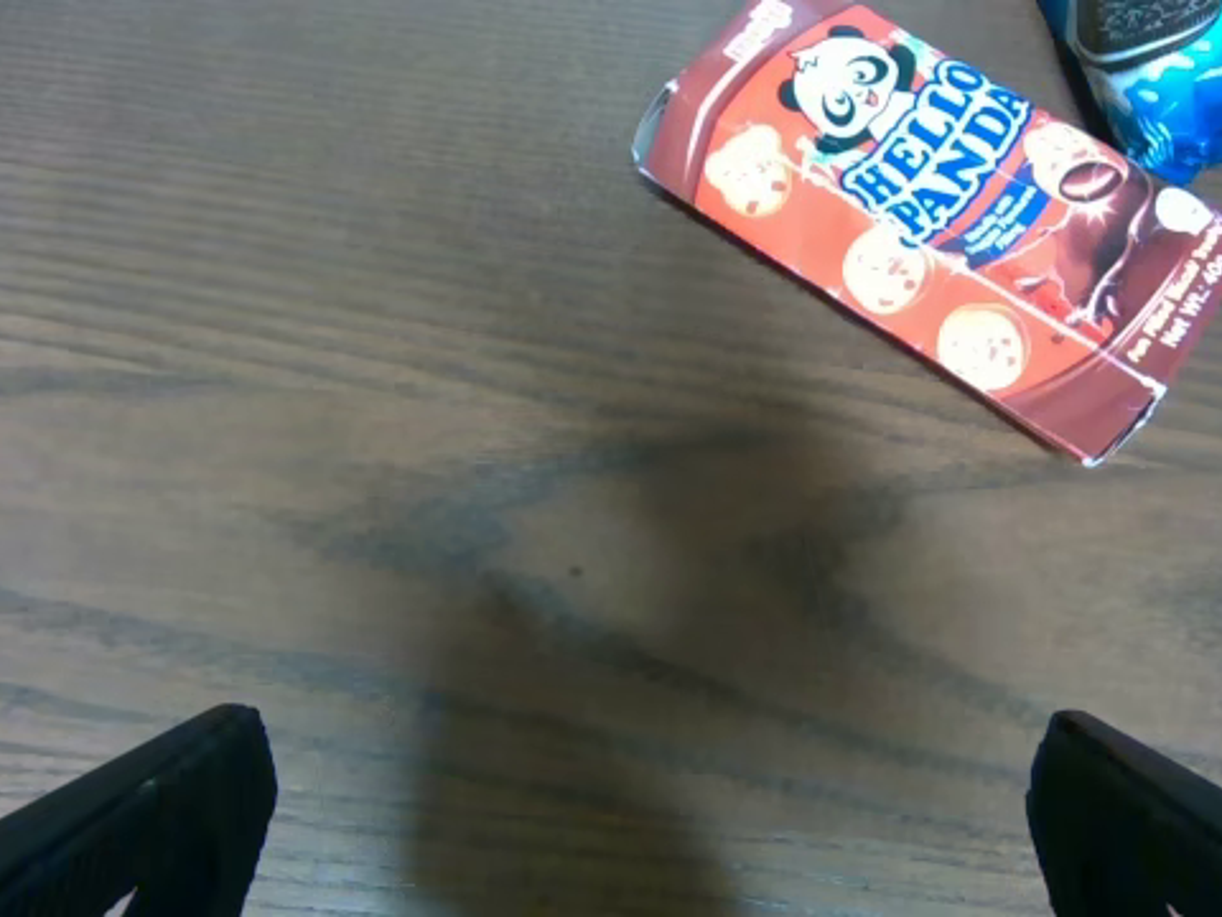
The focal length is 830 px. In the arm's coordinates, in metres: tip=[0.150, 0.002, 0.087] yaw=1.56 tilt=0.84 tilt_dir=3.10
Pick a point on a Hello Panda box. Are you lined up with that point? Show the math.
Hello Panda box: pixel (981, 230)
Going straight down, the gripper lands at: (623, 774)
Offset right in the picture: about 0.082 m
Offset up in the picture: about 0.122 m
Picture right, in the arm's axes = (cos(yaw), sin(yaw)) = (cos(1.56), sin(1.56)) = (0.011, 1.000)
Picture up, in the arm's axes = (-sin(yaw), cos(yaw)) = (-1.000, 0.011)
Move = offset right * picture right + offset up * picture up = 0.082 * (0.011, 1.000) + 0.122 * (-1.000, 0.011) = (-0.121, 0.083) m
New position = tip + move = (0.150, 0.002) + (-0.121, 0.083) = (0.029, 0.085) m
Length of the move = sqrt((-0.121)^2 + 0.083^2) = 0.147 m
Lined up (within 0.02 m)? 0.147 >= 0.02, so no
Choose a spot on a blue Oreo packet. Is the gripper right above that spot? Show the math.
Blue Oreo packet: pixel (1202, 90)
Going straight down, the gripper lands at: (623, 774)
Offset right in the picture: about 0.153 m
Offset up in the picture: about 0.176 m
Picture right, in the arm's axes = (cos(yaw), sin(yaw)) = (cos(1.56), sin(1.56)) = (0.011, 1.000)
Picture up, in the arm's axes = (-sin(yaw), cos(yaw)) = (-1.000, 0.011)
Move = offset right * picture right + offset up * picture up = 0.153 * (0.011, 1.000) + 0.176 * (-1.000, 0.011) = (-0.174, 0.155) m
New position = tip + move = (0.150, 0.002) + (-0.174, 0.155) = (-0.024, 0.157) m
Length of the move = sqrt((-0.174)^2 + 0.155^2) = 0.233 m
Lined up (within 0.02 m)? 0.233 >= 0.02, so no
